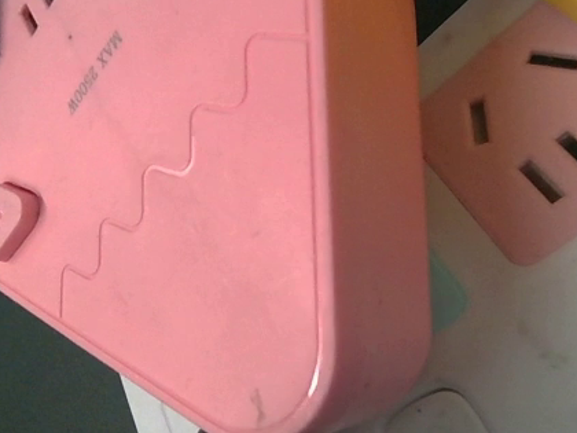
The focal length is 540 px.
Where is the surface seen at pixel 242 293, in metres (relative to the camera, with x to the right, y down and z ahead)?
(-0.006, 0.009, 0.066)

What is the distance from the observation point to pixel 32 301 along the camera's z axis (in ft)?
0.296

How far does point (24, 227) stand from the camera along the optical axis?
3.58 inches

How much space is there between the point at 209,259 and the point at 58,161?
0.125ft

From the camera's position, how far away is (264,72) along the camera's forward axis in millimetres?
68

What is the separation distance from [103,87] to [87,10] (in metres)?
0.015

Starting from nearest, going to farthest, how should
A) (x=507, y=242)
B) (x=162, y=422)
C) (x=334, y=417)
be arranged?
1. (x=334, y=417)
2. (x=507, y=242)
3. (x=162, y=422)

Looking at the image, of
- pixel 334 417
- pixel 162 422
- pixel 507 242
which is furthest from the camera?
pixel 162 422

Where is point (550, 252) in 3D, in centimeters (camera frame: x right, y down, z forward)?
(3.8, 0.5, 8.1)

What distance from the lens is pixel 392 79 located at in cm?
7.4

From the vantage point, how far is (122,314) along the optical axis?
77 mm

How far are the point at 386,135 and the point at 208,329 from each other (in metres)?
0.034

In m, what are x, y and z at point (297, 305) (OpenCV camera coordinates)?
(0.001, 0.010, 0.061)

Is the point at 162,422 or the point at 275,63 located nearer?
the point at 275,63

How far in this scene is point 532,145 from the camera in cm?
8.7

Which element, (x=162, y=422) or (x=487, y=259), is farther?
(x=162, y=422)

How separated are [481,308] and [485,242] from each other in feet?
0.034

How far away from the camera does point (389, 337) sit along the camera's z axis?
0.214 ft

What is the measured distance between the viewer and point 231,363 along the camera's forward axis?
65 millimetres

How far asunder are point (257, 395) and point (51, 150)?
0.057 metres

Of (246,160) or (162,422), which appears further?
(162,422)

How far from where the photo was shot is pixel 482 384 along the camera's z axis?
0.081 metres
